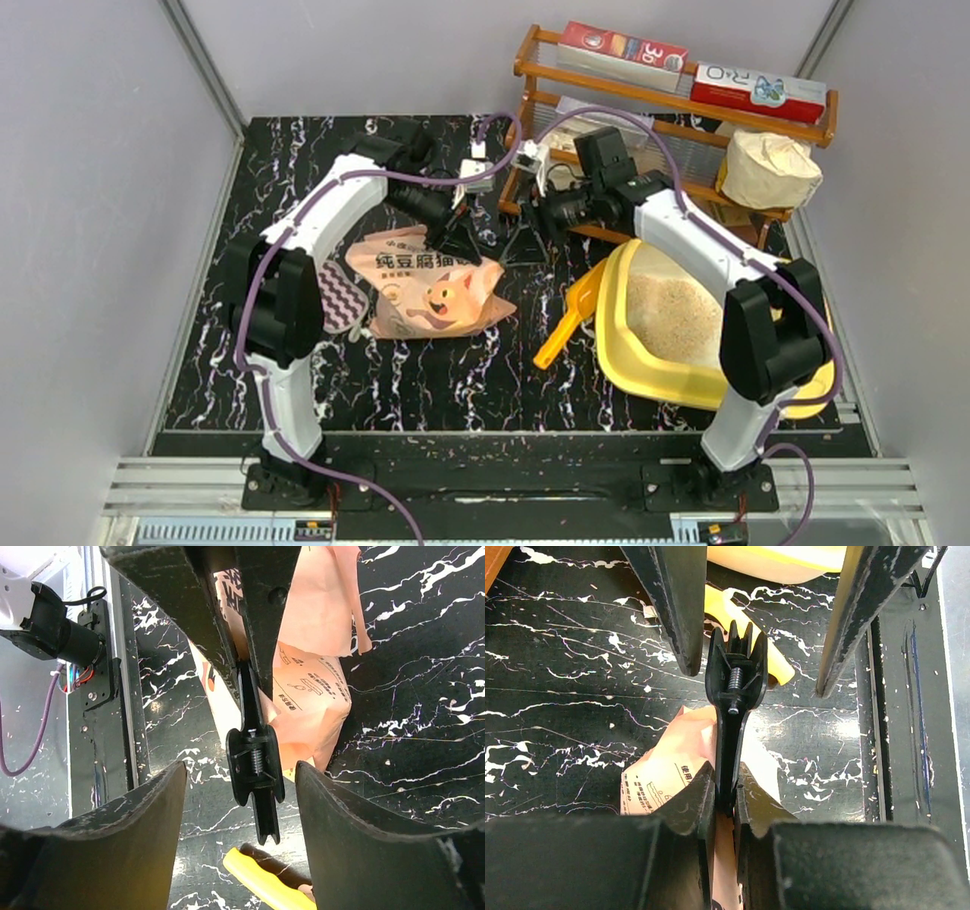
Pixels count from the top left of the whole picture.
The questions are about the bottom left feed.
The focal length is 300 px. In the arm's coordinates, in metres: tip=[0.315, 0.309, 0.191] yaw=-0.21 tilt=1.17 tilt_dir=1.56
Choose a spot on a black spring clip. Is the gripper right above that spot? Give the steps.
Black spring clip: pixel (255, 762)
Spot straight below the gripper: (241, 769)
Offset right in the image ≈ 0.010 m
Offset up in the image ≈ 0.003 m
Image right, in the arm's axes = (cos(yaw), sin(yaw)) = (cos(-0.21), sin(-0.21)) = (0.978, -0.208)
Image up, in the arm's axes = (-sin(yaw), cos(yaw)) = (0.208, 0.978)
Move = offset right × image right + offset up × image up = 0.010 × (0.978, -0.208) + 0.003 × (0.208, 0.978) = (0.010, 0.001) m
New position = tip + move = (0.315, 0.309) + (0.010, 0.001) = (0.325, 0.310) m
Distance to move = √(0.010² + 0.001²) = 0.010 m
Lined up (within 0.02 m)? 0.010 < 0.02, so yes
